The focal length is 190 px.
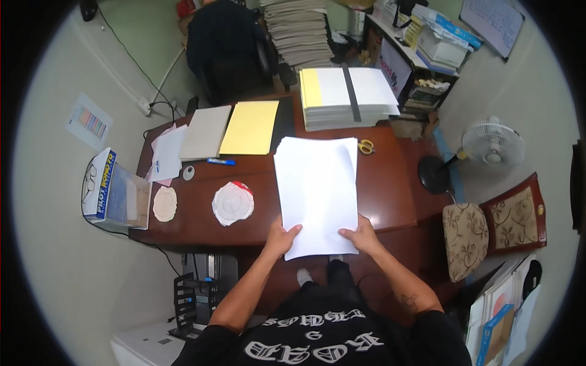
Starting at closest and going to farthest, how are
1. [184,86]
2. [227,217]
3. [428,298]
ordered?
1. [428,298]
2. [227,217]
3. [184,86]

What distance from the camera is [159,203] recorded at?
69.3 cm

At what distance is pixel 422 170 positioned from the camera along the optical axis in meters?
1.341

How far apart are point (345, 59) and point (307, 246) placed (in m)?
2.146

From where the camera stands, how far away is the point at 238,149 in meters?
0.730

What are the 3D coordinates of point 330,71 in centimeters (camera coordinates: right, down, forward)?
(12.5, -45.2, 62.7)

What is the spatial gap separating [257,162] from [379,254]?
1.755 ft

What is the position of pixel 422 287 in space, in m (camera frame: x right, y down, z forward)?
(0.277, 0.227, 0.304)

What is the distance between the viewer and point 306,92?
601 millimetres

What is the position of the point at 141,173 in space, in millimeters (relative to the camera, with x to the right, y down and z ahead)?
(-872, -70, 767)

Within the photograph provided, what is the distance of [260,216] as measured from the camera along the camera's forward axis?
25.81 inches

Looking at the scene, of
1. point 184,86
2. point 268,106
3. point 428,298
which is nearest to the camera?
point 428,298

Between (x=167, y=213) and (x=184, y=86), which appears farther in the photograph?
(x=184, y=86)

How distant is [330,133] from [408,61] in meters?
1.015

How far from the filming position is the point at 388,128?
713 mm

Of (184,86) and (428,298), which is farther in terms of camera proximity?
(184,86)

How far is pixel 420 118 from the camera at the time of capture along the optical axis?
142.3 cm

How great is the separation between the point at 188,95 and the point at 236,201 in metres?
1.112

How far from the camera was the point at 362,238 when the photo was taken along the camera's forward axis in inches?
16.44

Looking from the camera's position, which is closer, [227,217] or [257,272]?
[257,272]

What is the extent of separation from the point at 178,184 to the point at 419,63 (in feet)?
5.452

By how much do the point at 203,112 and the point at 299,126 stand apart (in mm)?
506

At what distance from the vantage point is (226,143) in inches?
29.33
